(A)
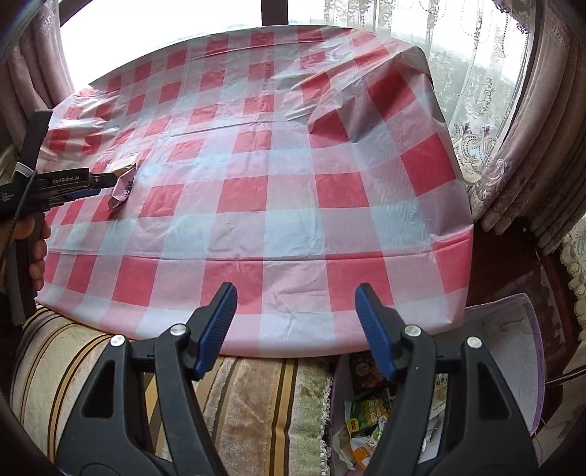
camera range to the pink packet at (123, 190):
25.2 centimetres
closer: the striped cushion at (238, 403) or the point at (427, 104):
the striped cushion at (238, 403)
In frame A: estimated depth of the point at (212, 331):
7.8 centimetres
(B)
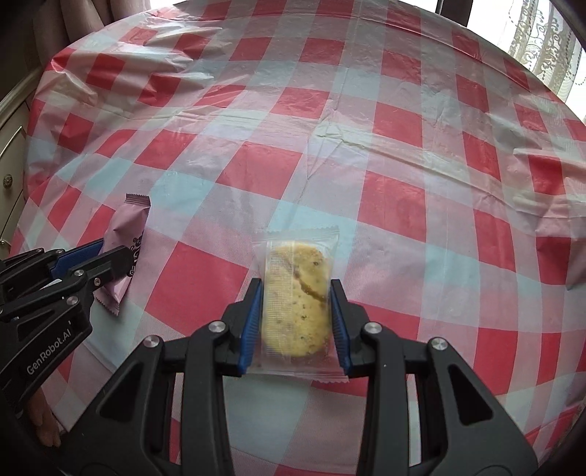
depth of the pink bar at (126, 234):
12.2 centimetres
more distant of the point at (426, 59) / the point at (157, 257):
the point at (426, 59)
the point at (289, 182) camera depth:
16.9 centimetres
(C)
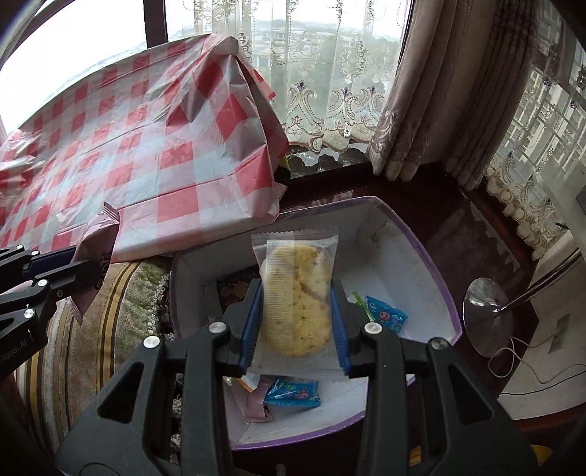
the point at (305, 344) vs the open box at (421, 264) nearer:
the point at (305, 344)
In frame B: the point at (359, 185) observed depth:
17.0 centimetres
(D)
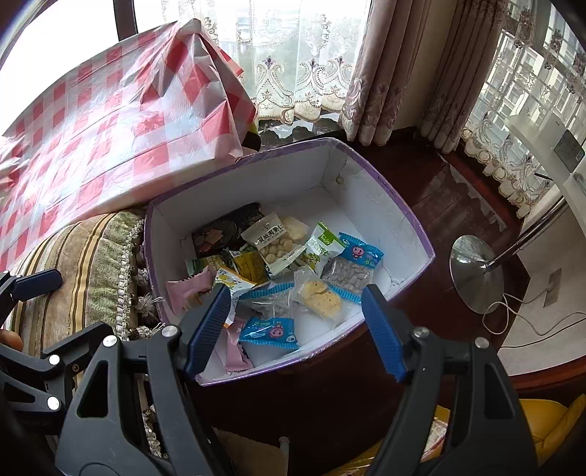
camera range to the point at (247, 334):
25.2 centimetres
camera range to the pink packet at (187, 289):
23.7 centimetres
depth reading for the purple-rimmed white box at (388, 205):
30.2 centimetres
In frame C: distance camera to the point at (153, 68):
40.5 centimetres
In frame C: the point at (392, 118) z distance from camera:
86.0 centimetres
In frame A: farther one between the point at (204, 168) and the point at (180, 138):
the point at (180, 138)
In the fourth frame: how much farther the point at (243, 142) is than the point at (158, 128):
25.6 centimetres
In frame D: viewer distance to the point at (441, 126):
113.4 centimetres
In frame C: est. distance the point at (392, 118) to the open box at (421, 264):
83.2 centimetres
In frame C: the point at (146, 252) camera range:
21.4 centimetres
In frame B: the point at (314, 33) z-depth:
24.0 centimetres
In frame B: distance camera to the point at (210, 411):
4.1 centimetres
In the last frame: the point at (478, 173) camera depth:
118.4 centimetres
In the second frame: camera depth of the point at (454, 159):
18.7 centimetres
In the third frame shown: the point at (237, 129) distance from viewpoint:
28.5 centimetres
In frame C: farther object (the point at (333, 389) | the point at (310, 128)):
the point at (310, 128)
